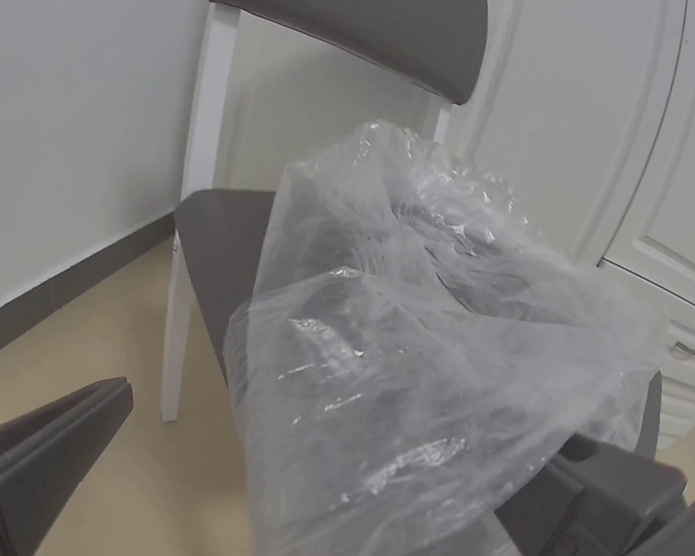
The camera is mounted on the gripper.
Q: Is pixel (324, 5) at a shallower depth than pixel (560, 220)?
A: Yes.
Q: What depth would a depth sensor at the camera report for pixel (107, 185)? [inches]
A: About 22.6 in.
Q: Compute the norm of the vector from pixel (131, 138) to pixel (60, 90). [inches]
A: About 9.2 in.
Q: Please tell me the depth of pixel (492, 6) as seen from the camera. [inches]
A: About 15.8 in.
Q: Verify: pixel (131, 138) has smaller depth from the camera than pixel (60, 90).
A: No.
Q: What is the distance between the camera and pixel (221, 70)? [inches]
A: About 9.4 in.
